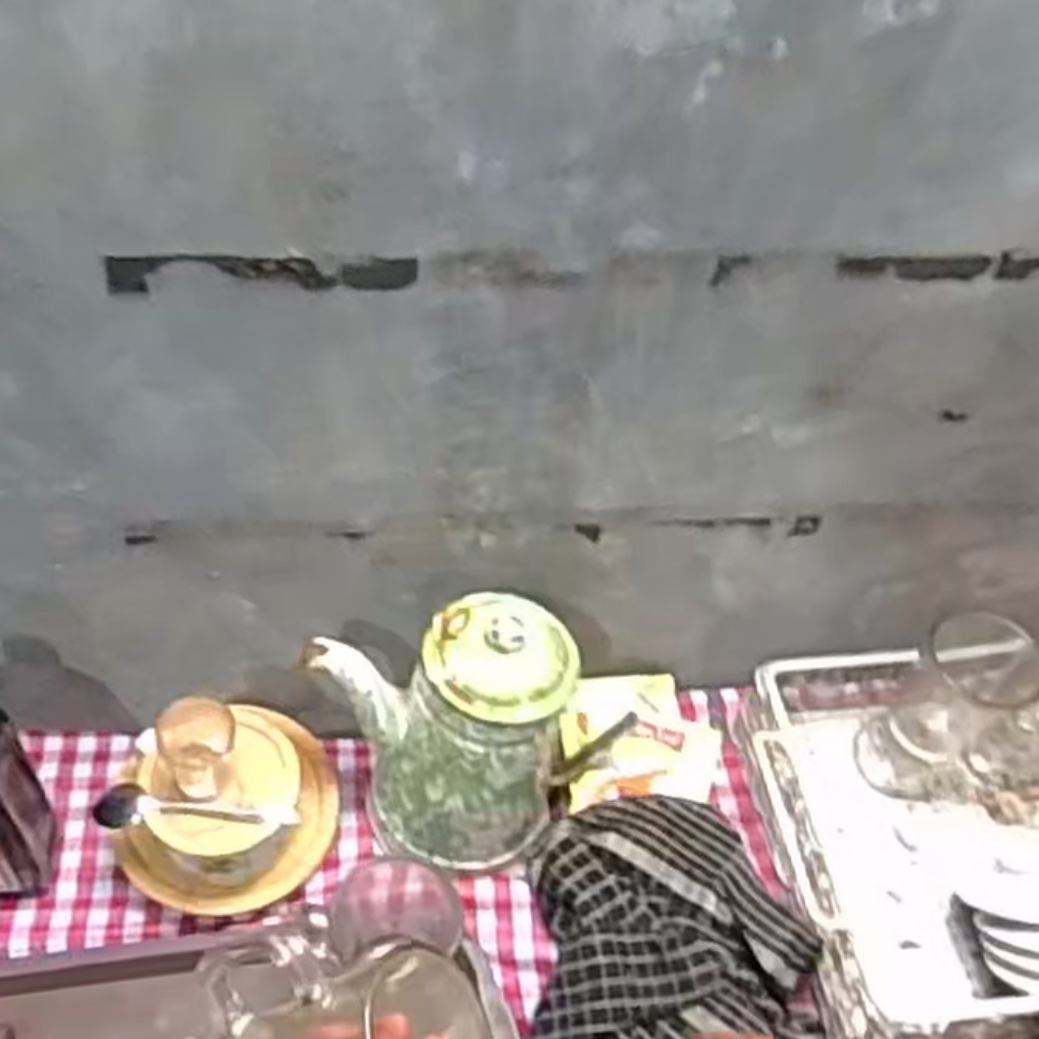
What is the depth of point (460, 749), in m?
0.701
